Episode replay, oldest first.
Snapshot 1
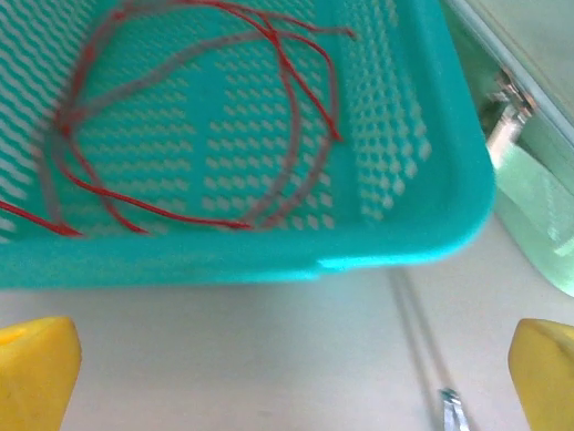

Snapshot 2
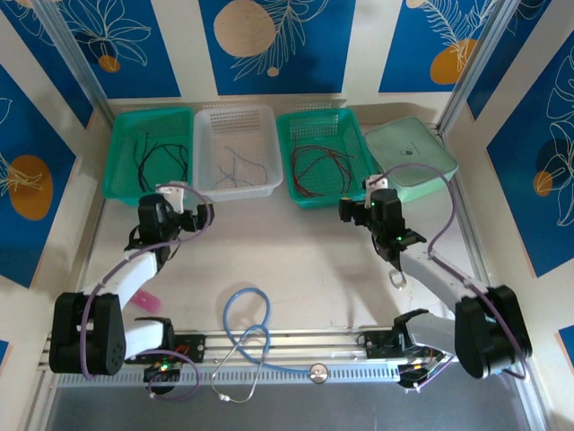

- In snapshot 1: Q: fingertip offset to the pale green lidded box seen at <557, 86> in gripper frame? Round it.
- right by 12 cm; up by 2 cm; forward by 13 cm
